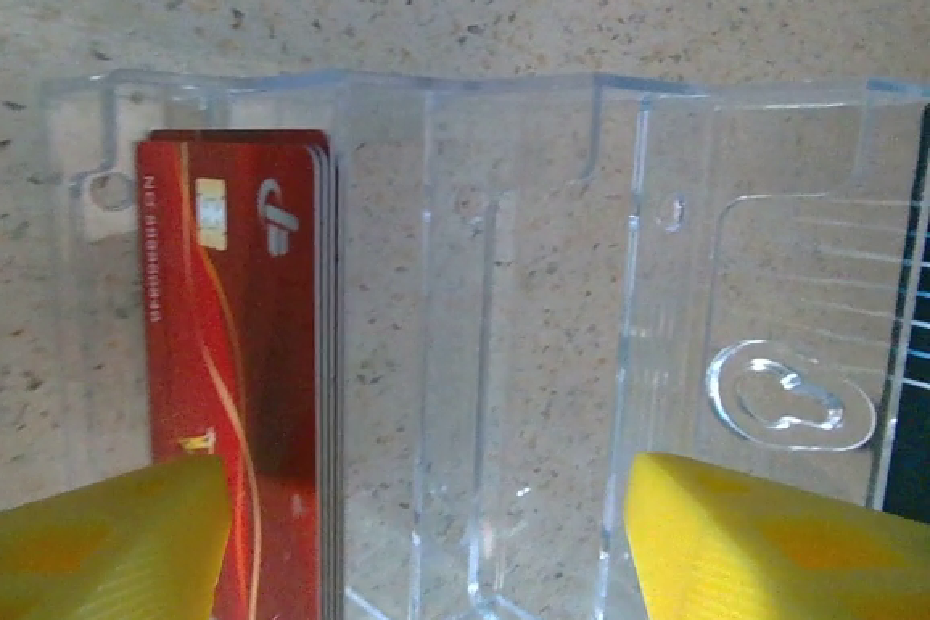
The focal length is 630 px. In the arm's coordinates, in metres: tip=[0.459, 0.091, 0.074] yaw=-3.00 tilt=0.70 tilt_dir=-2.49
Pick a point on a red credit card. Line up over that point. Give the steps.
Red credit card: at (238, 240)
Going straight down, the gripper lands at: (266, 377)
Offset right in the picture ≈ -0.018 m
Offset up in the picture ≈ 0.036 m
Picture right, in the arm's axes = (cos(yaw), sin(yaw)) = (cos(-3.00), sin(-3.00)) = (-0.990, -0.141)
Picture up, in the arm's axes = (-sin(yaw), cos(yaw)) = (0.141, -0.990)
Move = offset right × picture right + offset up × picture up = -0.018 × (-0.990, -0.141) + 0.036 × (0.141, -0.990) = (0.023, -0.033) m
Goal = tip + move = (0.459, 0.091) + (0.023, -0.033) = (0.482, 0.058) m
Distance to move = √(0.023² + (-0.033)²) = 0.040 m
Lined up before moving (within 0.02 m)? 0.040 ≥ 0.02, so no
